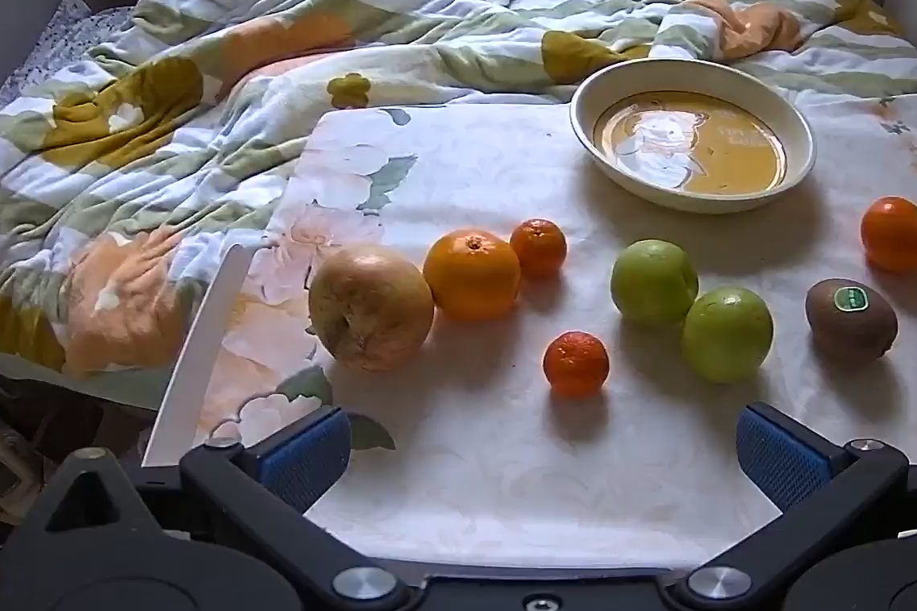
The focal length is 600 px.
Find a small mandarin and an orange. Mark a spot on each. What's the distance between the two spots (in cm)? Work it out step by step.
Small mandarin: at (576, 362), depth ≈ 31.1 cm
Orange: at (471, 273), depth ≈ 33.6 cm
Gap across the image ≈ 7.4 cm
Depth gap = 33.6 - 31.1 = 2.5 cm
Distance = √(gap across the image² + depth gap²) = √(7.4² + 2.5²) = 7.8 cm
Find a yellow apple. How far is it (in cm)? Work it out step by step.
Location: (370, 308)
Edge pixels: (334, 253), (406, 360)
Span in pixels = √((406 - 334)² + (360 - 253)²) = 129 px
True span ≈ 6.9 cm
Distance from the camera = focal length · true span / span in pixels = 600 · 6.9 / 129 = 32.1 cm
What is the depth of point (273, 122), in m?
0.781
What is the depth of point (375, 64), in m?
0.845
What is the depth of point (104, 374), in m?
0.626
